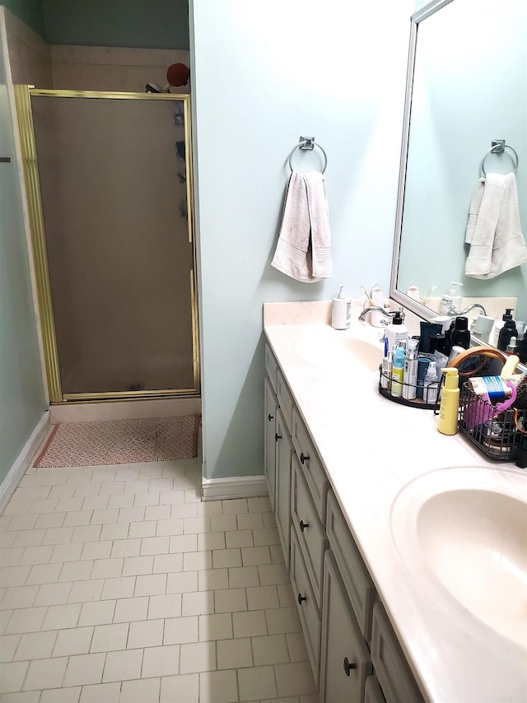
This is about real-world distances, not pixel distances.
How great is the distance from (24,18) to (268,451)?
2441 millimetres

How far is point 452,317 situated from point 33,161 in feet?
7.49

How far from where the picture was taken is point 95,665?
1.60 meters

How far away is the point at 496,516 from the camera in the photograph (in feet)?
3.47

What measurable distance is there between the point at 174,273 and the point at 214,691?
2146 mm

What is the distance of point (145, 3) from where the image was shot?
3020 millimetres

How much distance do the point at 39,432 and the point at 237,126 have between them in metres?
1.91

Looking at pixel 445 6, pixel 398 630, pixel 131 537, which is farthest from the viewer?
pixel 131 537

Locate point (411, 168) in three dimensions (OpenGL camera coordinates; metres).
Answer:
(0.55, 0.69, -2.03)

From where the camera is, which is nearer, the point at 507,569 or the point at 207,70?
the point at 507,569

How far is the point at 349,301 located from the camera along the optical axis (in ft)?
7.00

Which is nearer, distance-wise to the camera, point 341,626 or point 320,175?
point 341,626

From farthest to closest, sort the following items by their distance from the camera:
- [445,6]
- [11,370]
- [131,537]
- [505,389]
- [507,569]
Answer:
1. [11,370]
2. [131,537]
3. [445,6]
4. [505,389]
5. [507,569]

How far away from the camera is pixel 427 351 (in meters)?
1.54

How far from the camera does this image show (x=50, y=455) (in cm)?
277

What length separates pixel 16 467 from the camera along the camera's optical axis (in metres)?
2.51

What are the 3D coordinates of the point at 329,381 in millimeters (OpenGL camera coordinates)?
(195, -88, -1595)

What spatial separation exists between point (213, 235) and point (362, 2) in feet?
3.16

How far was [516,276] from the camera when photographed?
1.40 m

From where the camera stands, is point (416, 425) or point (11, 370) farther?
point (11, 370)

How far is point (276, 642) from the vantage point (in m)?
1.68

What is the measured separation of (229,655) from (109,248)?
217cm

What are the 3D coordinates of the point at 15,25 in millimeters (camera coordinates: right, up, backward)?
(-1171, 1540, -2557)
